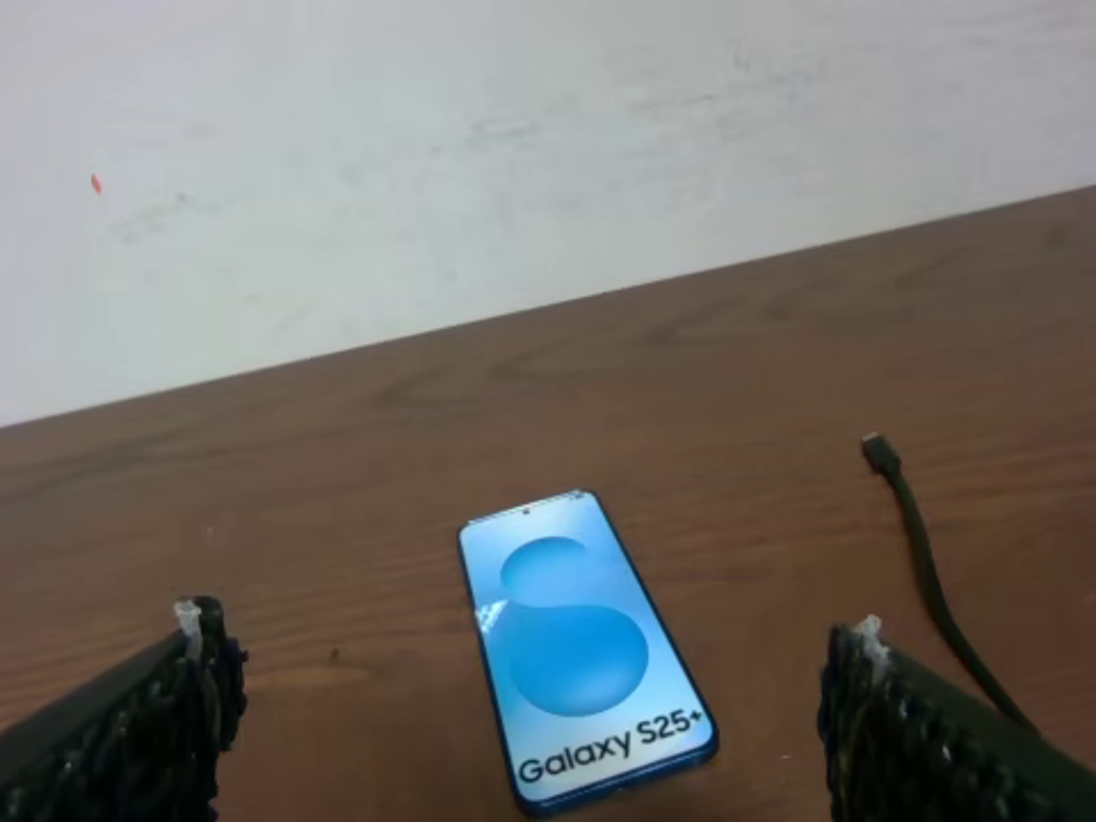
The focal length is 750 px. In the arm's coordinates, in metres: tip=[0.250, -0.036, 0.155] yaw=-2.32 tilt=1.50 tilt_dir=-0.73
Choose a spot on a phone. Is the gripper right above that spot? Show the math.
Phone: at (603, 715)
Where the gripper would land: below the image
Gap right in the image ≈ -0.002 m
Gap up in the image ≈ 0.112 m
Image right, in the arm's axes = (cos(yaw), sin(yaw)) = (cos(-2.32), sin(-2.32)) = (-0.681, -0.732)
Image up, in the arm's axes = (-sin(yaw), cos(yaw)) = (0.732, -0.681)
Move = gap right · image right + gap up · image up = -0.002 · (-0.681, -0.732) + 0.112 · (0.732, -0.681) = (0.083, -0.075) m
Goal = tip + move = (0.250, -0.036) + (0.083, -0.075) = (0.333, -0.111) m
Length of the move = √(0.083² + (-0.075)²) = 0.112 m
Lined up (within 0.02 m)? 0.112 ≥ 0.02, so no
